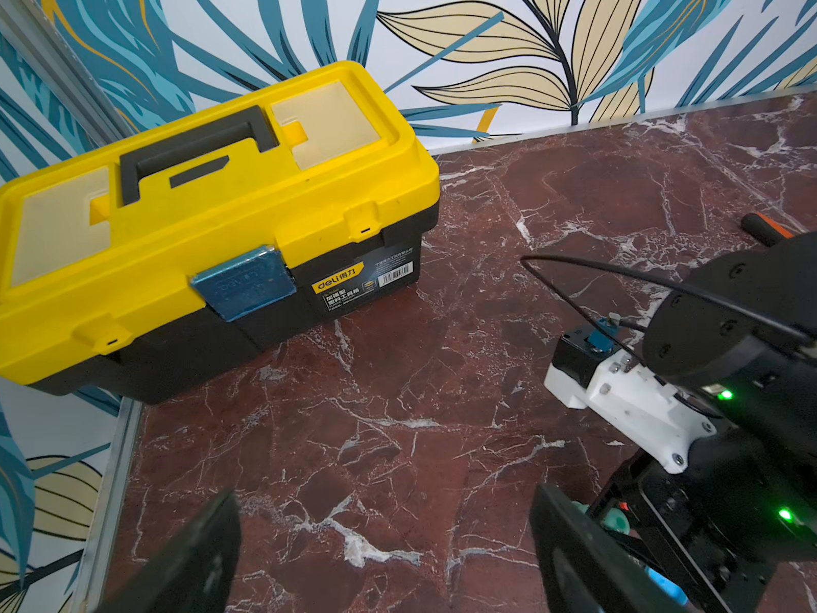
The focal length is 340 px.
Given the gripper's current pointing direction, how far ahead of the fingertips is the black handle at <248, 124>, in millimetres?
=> Something like 275 mm.
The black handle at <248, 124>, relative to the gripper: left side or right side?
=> The black handle at <248, 124>? left.
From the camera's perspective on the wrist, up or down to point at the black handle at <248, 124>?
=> Nudge it up.
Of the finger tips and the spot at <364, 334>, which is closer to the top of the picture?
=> The spot at <364, 334> is nearer the top of the picture than the finger tips.
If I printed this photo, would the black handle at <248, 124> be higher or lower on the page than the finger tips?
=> In the photo, the black handle at <248, 124> appears higher than the finger tips.
